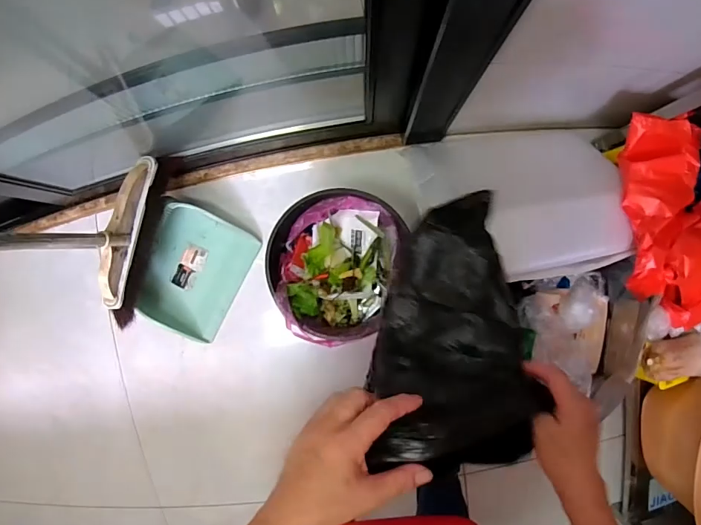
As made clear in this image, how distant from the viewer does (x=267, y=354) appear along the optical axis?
1.007m

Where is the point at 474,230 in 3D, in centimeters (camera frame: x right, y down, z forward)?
(13.4, -3.7, 48.5)

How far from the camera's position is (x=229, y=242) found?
3.260 feet

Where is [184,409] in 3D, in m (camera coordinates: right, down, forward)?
(-0.400, 0.341, 0.997)

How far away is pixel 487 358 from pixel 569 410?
0.117 m

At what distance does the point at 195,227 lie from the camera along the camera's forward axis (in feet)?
3.284

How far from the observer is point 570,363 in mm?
751

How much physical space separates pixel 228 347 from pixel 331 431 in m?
0.734

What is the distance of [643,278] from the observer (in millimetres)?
646

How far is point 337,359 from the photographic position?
1.031m

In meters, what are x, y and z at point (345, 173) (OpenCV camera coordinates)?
(-0.011, -0.192, 0.970)

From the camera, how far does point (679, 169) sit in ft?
2.155

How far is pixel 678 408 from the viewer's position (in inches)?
28.17

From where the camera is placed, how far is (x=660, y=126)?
2.091 feet
